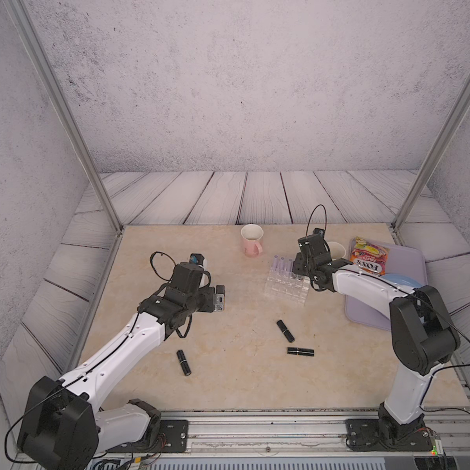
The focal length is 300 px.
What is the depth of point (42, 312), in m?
0.81
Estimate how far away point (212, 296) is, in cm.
74.1
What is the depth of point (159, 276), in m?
0.68
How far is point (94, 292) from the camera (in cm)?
108.7
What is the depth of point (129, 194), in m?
1.15
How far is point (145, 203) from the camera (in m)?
1.19
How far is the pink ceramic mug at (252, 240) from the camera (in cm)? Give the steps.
Opposite edges: (252, 223), (252, 258)
Physical size: about 12.8 cm
Size in the image = 258 - 223 = 35 px
Depth = focal length * physical size / size in the image = 300 * 12.8 / 35 = 109.7 cm
